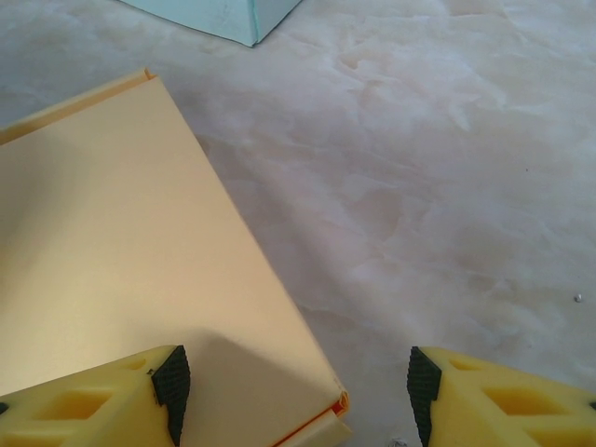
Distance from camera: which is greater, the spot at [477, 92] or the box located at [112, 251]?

The spot at [477, 92]

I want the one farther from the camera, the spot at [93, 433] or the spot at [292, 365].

The spot at [292, 365]

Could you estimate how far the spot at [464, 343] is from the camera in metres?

Roughly 0.13 m

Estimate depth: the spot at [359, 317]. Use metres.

Roughly 0.14 m

